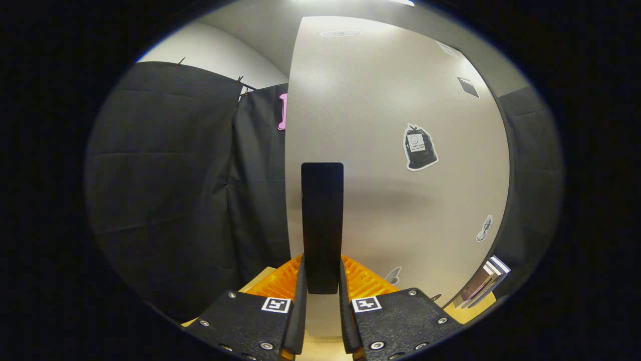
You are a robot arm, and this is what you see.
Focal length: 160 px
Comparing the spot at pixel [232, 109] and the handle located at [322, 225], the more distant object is the spot at pixel [232, 109].
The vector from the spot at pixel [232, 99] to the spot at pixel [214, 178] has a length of 69.5 centimeters.
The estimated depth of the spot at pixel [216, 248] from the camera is 78.5 centimeters.
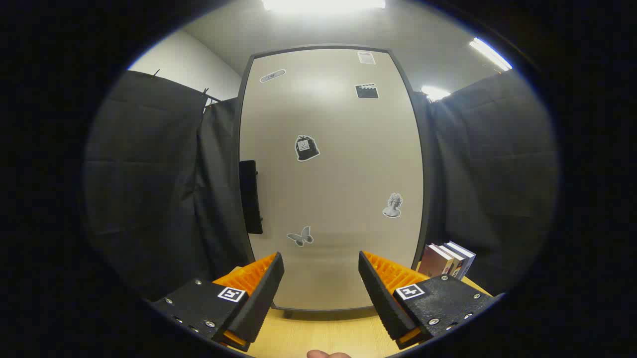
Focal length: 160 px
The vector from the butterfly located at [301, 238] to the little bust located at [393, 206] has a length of 18.9 centimeters.
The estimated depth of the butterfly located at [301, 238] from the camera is 30.2 centimeters.
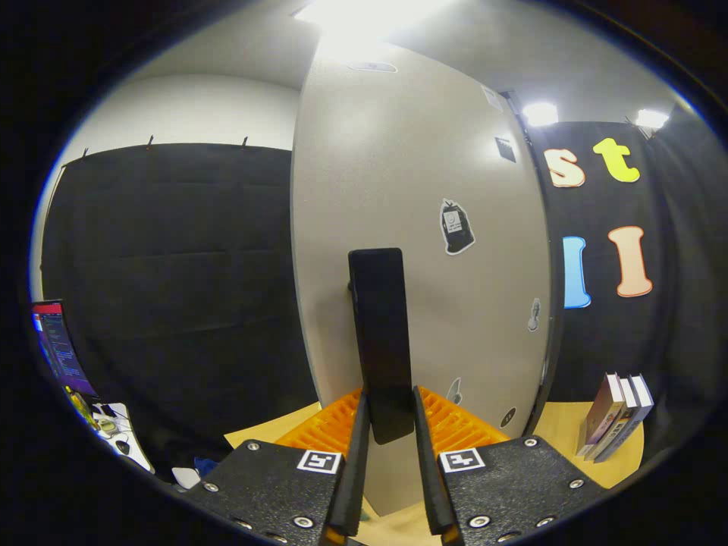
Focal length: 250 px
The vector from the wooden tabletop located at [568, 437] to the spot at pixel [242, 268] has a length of 130.9 centimeters.
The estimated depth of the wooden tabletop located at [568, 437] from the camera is 31.0 centimeters.
